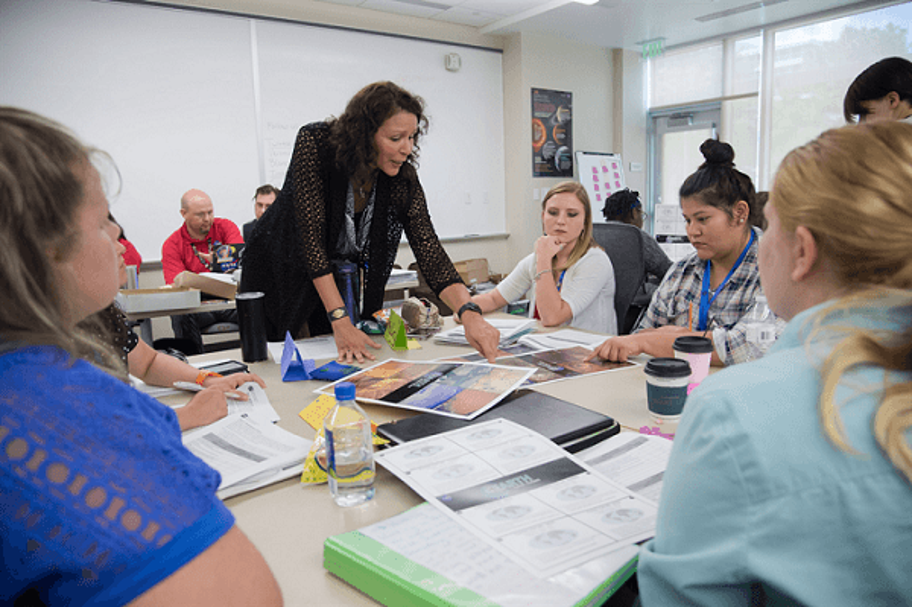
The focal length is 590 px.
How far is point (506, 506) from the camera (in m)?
0.80
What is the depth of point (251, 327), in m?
1.68
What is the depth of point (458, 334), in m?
1.91
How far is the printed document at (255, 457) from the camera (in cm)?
102.3
